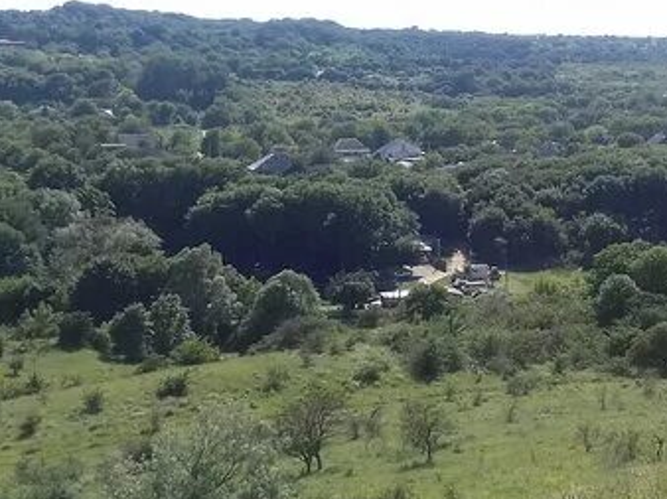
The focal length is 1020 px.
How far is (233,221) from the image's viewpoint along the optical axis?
74695 mm

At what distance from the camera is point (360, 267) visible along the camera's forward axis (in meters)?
70.3

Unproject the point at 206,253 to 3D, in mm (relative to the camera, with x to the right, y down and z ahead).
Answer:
(-7203, 265, 58575)

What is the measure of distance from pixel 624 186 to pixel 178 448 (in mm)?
63011

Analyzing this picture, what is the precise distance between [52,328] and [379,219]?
24.8 m

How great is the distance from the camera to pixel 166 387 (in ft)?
133

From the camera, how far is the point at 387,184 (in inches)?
3095

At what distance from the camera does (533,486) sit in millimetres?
19901

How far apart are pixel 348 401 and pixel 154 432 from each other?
22.5ft

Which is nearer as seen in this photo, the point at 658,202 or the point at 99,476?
the point at 99,476

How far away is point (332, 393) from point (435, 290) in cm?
2362

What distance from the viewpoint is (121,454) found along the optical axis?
103 ft

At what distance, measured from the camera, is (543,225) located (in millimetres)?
73872

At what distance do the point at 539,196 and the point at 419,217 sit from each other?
942 centimetres

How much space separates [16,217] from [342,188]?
22.5 meters

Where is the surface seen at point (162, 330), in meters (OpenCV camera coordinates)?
(-8.41, 4.04, 50.87)

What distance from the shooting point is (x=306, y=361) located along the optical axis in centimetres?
4375

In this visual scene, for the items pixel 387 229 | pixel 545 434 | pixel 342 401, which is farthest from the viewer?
pixel 387 229

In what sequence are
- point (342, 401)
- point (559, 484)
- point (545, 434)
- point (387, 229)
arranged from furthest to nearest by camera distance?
point (387, 229) → point (342, 401) → point (545, 434) → point (559, 484)

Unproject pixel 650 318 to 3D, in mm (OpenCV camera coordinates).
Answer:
(13911, 3040, 43811)

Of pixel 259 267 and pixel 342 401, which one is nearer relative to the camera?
pixel 342 401

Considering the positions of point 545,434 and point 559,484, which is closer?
point 559,484

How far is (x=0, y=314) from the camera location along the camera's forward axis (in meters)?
58.9
